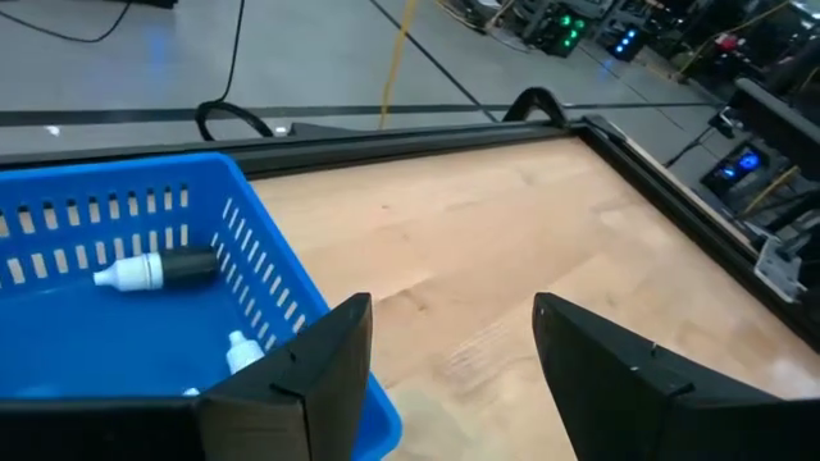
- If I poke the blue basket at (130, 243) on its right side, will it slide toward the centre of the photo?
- no
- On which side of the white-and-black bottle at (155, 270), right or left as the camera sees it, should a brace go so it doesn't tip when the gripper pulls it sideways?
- right
